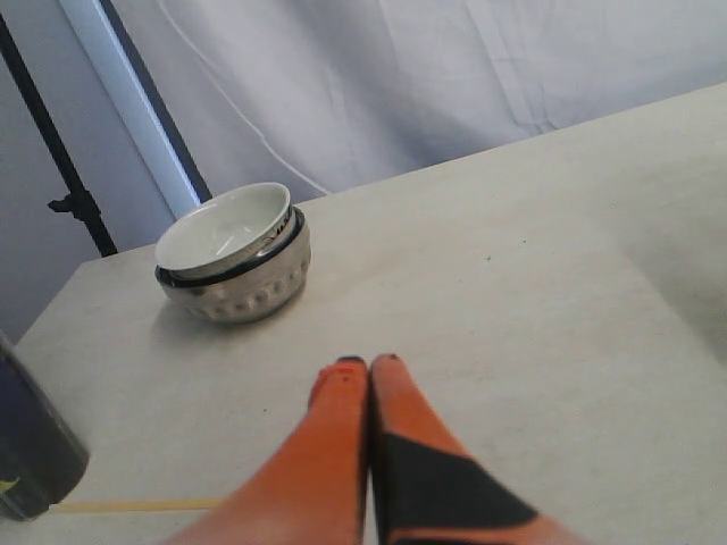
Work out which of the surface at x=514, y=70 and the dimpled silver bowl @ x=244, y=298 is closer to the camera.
the dimpled silver bowl @ x=244, y=298
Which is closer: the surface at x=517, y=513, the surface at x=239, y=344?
the surface at x=517, y=513
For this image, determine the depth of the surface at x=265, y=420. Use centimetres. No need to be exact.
40cm
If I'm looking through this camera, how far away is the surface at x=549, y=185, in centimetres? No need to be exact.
57cm
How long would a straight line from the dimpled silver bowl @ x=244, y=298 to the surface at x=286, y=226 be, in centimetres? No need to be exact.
7cm
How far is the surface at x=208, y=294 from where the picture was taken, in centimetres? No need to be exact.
45cm
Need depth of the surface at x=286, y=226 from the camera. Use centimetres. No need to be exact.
48cm
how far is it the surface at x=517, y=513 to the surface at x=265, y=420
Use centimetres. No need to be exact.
36cm
